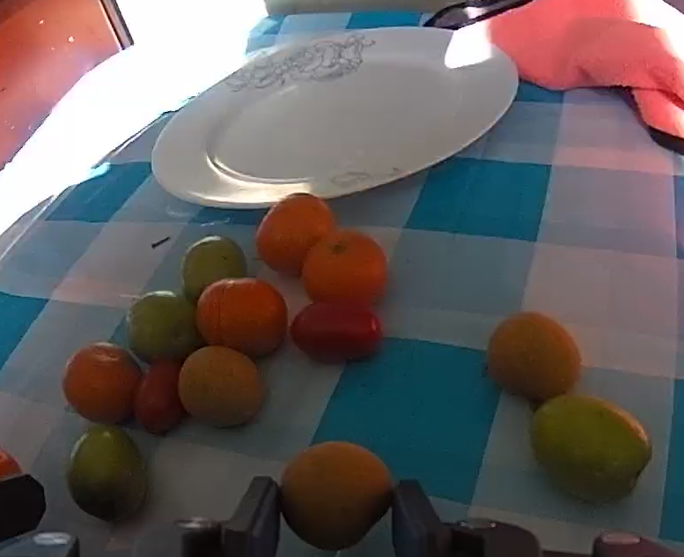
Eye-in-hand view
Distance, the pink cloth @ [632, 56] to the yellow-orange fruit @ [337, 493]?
26.0 centimetres
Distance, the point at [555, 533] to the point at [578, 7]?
31.7 centimetres
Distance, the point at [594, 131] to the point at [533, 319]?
15.1 centimetres
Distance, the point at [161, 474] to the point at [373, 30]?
32.7 centimetres
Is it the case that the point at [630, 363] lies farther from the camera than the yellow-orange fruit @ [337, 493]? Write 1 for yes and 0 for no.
1
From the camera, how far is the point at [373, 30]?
42.4 centimetres
